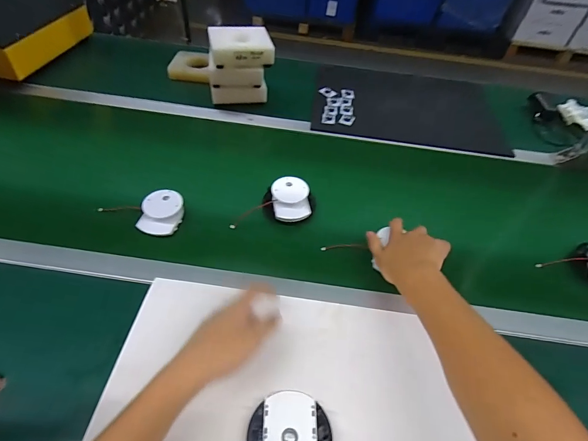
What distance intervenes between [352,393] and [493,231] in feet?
2.167

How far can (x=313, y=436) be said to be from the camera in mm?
391

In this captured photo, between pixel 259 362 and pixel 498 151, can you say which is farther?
pixel 498 151

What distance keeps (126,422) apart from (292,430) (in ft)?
0.603

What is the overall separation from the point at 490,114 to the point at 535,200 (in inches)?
9.48

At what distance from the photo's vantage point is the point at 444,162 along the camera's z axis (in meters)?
0.933

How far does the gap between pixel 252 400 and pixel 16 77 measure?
0.895 metres

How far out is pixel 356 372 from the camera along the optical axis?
49.3 cm

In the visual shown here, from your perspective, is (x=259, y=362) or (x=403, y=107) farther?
(x=403, y=107)

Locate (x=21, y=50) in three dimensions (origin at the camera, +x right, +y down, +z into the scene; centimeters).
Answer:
(-62.9, -39.4, 78.9)

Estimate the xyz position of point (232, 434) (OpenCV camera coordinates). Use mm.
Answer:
(-76, 264, 423)

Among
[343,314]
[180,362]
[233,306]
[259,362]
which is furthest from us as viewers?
[343,314]

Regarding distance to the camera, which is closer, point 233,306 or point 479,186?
point 233,306

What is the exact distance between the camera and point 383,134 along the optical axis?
94.7cm

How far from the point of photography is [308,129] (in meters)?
0.822

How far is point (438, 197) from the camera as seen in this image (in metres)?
0.960

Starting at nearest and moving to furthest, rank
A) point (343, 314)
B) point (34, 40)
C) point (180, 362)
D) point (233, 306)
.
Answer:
point (180, 362)
point (233, 306)
point (343, 314)
point (34, 40)

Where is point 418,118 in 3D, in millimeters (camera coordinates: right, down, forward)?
(334, -276, 920)

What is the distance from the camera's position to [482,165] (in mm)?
887

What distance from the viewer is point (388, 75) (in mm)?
918

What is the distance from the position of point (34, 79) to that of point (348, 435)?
1.057m

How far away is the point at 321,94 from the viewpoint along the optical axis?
0.917 metres

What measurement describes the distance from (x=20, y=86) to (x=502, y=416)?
1.139 meters
